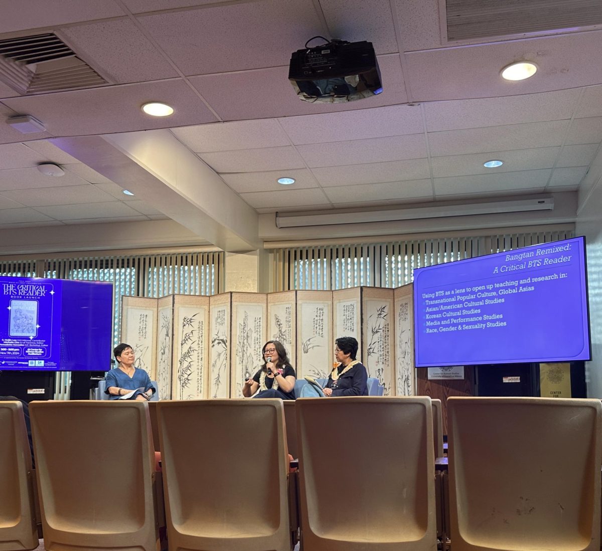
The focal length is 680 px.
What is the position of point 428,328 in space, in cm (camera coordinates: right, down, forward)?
(125, 52, 663)

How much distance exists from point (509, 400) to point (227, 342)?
6041mm

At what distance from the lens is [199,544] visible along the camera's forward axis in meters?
2.55

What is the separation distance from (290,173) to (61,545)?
17.2ft

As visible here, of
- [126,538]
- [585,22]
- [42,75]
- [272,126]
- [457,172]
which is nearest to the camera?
[126,538]

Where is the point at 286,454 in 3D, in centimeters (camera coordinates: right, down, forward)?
(-6, 69, 260)

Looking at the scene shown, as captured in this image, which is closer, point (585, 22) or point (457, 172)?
point (585, 22)

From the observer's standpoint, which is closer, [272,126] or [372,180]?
[272,126]

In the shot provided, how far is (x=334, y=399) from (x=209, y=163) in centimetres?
507

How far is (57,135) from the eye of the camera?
15.8 ft

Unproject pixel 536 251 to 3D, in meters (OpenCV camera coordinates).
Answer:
(1.99, -0.20, 5.70)

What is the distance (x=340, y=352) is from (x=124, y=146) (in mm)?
2610

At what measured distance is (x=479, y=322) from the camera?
613 cm

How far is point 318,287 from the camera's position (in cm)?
911

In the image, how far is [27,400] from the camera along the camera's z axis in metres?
7.07

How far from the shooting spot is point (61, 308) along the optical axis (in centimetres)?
737

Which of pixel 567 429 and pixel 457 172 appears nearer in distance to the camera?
pixel 567 429

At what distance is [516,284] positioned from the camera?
587 cm

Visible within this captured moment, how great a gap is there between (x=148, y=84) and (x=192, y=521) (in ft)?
8.38

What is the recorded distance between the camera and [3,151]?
6.56 metres

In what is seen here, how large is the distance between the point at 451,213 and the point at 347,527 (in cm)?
634

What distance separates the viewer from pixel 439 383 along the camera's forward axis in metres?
6.71

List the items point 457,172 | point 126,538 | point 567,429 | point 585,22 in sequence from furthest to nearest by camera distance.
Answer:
point 457,172 > point 585,22 > point 126,538 > point 567,429
